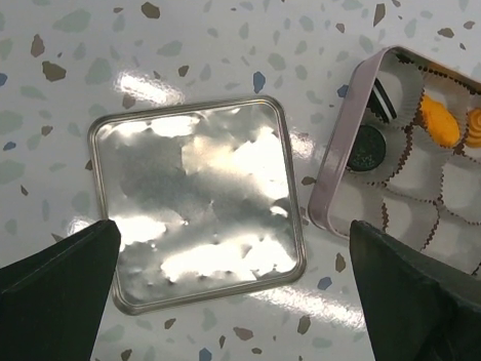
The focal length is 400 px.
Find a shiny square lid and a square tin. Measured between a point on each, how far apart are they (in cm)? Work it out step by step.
Shiny square lid: pixel (198, 201), depth ≈ 38.3 cm
Square tin: pixel (329, 174), depth ≈ 37.5 cm
Difference across the image ≈ 12.7 cm
Depth difference = 38.3 - 37.5 = 0.8 cm
Total distance = √(difference across the image² + depth difference²) = √(12.7² + 0.8²) = 12.7 cm
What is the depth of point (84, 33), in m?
0.370
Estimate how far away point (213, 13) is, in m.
0.389
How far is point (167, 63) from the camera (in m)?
0.381
